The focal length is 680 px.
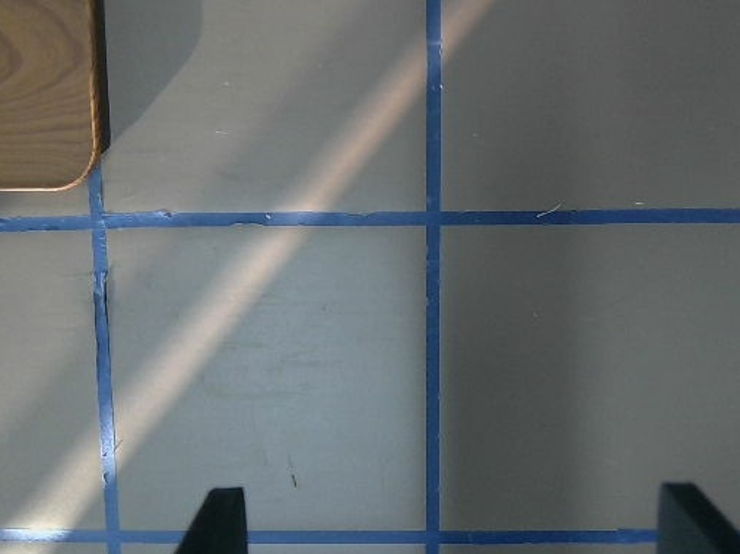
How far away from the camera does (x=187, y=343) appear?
50.0cm

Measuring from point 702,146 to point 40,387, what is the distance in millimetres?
508

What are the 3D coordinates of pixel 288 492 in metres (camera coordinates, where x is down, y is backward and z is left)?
(0.160, -0.511, 0.061)

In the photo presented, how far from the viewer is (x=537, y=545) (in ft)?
1.66

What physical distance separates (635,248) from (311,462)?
0.28 meters

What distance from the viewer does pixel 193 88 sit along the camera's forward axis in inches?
18.70

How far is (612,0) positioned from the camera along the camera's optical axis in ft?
1.48

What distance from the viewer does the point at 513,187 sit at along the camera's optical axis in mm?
471

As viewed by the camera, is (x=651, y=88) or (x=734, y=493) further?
(x=734, y=493)

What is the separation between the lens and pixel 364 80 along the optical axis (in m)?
0.47

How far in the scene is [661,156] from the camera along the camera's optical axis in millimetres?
463

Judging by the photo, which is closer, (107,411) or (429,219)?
(429,219)

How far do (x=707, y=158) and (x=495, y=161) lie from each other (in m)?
0.15

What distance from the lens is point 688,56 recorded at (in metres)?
0.45

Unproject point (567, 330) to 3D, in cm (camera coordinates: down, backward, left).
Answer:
(3.8, -48.3, -14.2)

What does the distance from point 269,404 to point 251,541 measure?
10.7cm

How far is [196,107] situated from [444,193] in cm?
18.5

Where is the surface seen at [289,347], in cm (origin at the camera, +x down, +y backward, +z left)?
(5.1, -49.6, 5.8)

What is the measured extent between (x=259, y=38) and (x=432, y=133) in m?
0.14

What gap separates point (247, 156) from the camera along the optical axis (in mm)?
479
